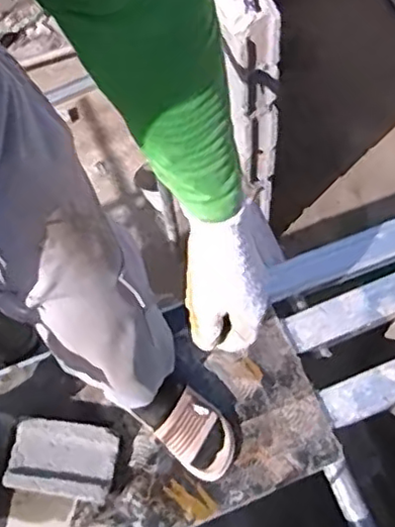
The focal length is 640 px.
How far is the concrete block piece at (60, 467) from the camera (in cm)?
117.2
